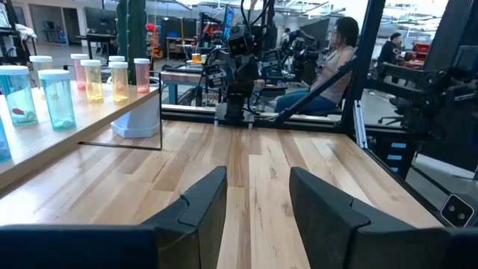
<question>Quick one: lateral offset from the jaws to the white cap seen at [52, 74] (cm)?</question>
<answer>Left by 20.2 cm</answer>
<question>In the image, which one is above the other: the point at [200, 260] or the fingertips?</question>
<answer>The fingertips</answer>
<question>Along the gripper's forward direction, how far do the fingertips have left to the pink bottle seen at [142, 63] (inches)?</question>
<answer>14.2 in</answer>
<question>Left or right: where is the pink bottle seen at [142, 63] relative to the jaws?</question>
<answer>Left</answer>
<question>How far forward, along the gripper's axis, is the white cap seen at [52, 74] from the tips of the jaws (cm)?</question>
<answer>15.3 cm</answer>
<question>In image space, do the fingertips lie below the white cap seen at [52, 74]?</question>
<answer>Yes</answer>
